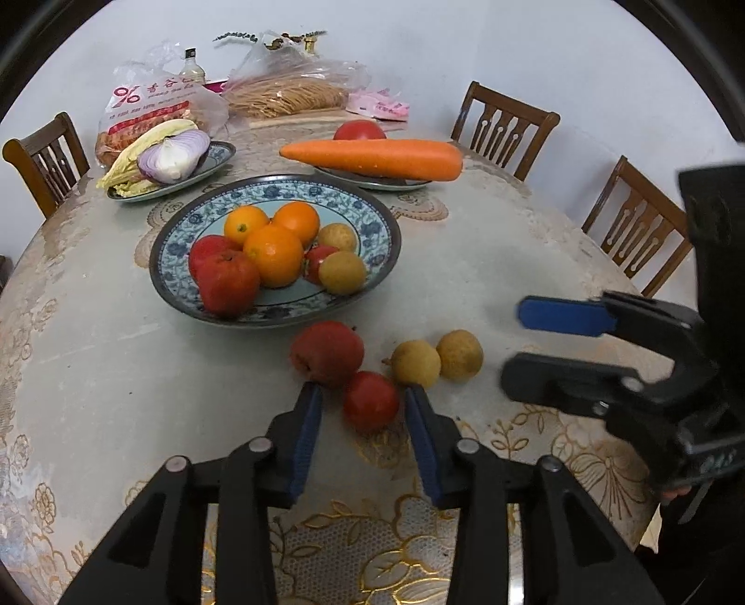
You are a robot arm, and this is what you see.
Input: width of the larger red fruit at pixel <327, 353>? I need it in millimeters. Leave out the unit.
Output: 30
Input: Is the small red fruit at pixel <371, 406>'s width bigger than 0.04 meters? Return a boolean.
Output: False
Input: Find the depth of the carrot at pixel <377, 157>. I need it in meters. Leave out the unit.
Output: 0.24
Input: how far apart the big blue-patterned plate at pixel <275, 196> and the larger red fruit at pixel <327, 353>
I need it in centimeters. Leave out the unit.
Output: 18
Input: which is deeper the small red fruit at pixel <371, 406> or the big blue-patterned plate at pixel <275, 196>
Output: big blue-patterned plate
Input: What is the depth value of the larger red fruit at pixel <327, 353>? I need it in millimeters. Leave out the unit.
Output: 116
